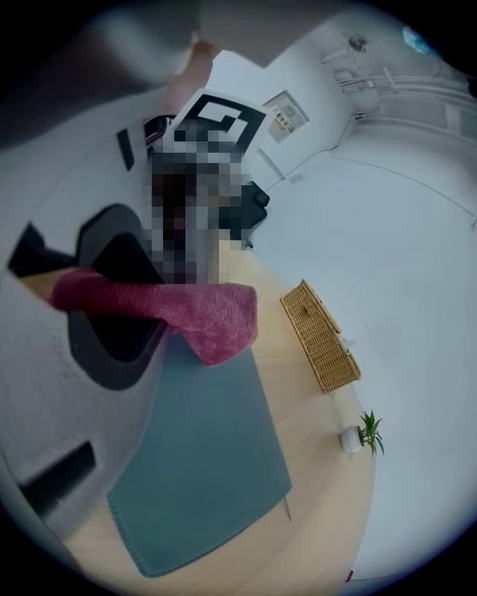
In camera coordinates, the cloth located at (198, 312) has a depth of 91 millimeters.
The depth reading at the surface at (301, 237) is 1175 millimeters.
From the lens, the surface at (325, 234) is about 1007 millimeters away.
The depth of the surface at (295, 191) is 1417 millimeters.
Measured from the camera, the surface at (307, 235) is 1137 millimeters away.
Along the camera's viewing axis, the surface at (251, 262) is 475 millimeters out.
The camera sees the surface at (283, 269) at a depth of 1222 millimeters.
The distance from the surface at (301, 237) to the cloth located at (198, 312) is 1357 millimeters.
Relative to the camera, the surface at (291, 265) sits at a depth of 1159 millimeters.
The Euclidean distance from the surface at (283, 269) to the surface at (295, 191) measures 1109 millimeters.
